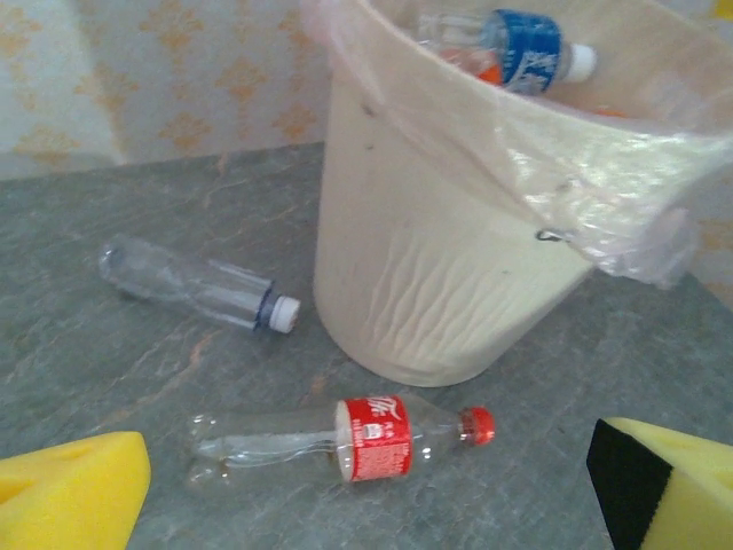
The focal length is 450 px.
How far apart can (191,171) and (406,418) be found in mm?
402

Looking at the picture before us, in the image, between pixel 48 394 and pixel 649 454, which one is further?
pixel 48 394

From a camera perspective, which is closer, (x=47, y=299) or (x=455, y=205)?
(x=455, y=205)

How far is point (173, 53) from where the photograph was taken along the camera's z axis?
47.0 cm

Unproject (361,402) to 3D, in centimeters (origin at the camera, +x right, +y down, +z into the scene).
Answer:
(0.0, 9.8, 35.0)

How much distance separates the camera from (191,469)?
343 millimetres

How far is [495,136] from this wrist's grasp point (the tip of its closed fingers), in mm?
158

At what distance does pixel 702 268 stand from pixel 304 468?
657 millimetres

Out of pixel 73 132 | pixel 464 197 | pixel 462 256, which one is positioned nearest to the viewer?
pixel 464 197

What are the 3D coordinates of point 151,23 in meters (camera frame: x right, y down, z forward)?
(-0.206, -0.249, 0.440)

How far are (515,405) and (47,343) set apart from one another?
0.433 m

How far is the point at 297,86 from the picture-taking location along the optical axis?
56.6 centimetres

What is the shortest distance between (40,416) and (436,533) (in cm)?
32.5

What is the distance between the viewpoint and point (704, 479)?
0.063 metres

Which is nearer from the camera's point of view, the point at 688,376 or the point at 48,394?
the point at 48,394

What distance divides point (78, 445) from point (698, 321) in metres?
0.685

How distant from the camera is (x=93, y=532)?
7.9 cm

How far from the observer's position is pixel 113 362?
1.270 feet

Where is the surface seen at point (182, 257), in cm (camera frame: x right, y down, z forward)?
(-16.2, -1.7, 40.9)

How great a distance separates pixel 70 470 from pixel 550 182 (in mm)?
211

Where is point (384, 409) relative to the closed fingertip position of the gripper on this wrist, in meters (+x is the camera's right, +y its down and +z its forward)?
(0.017, 0.068, 0.252)

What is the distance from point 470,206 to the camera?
0.239 meters

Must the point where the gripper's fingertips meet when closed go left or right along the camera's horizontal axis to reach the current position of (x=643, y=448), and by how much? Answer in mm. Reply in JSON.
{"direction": "right", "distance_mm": 46}

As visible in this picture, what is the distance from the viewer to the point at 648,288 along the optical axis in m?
0.590

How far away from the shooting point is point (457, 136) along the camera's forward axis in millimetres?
212

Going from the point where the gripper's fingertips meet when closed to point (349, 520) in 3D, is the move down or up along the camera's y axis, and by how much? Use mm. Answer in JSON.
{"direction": "down", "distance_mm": 155}

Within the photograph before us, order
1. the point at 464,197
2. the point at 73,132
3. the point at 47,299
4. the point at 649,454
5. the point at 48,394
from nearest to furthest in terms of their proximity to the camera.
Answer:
the point at 649,454, the point at 464,197, the point at 48,394, the point at 47,299, the point at 73,132
